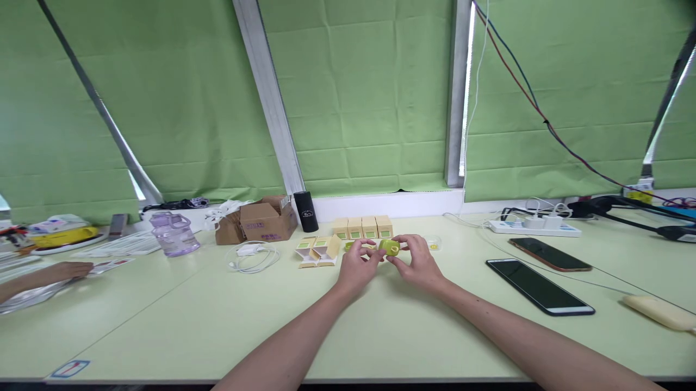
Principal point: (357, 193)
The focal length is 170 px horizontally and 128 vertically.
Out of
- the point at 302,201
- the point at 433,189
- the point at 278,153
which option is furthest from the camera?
the point at 433,189

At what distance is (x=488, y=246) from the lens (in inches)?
20.41

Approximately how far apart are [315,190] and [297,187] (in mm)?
89

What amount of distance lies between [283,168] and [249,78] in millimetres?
496

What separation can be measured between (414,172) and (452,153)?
0.194 meters

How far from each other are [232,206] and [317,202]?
34.4 centimetres

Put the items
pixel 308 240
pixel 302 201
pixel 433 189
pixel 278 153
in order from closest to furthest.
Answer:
pixel 308 240 → pixel 302 201 → pixel 278 153 → pixel 433 189

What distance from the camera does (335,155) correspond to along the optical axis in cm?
80.9

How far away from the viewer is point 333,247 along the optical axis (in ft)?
1.756

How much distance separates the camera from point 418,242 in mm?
382

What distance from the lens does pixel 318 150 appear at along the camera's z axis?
802mm

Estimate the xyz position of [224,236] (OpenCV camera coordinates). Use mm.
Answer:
(-531, 229, 693)

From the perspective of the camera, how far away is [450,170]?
0.816 meters

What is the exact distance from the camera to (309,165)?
844mm

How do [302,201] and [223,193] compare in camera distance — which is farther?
[223,193]

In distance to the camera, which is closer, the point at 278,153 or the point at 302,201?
the point at 302,201

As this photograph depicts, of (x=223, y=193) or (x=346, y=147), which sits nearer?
(x=346, y=147)

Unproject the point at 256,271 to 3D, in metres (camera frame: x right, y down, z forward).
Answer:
(-0.287, 0.291, 0.491)

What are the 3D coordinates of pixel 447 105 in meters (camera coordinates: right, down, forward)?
(0.375, -0.487, 0.727)

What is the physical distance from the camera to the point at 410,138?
0.793m

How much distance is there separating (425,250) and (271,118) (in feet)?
2.821

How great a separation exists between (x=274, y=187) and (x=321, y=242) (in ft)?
1.769

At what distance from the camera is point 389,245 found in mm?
387
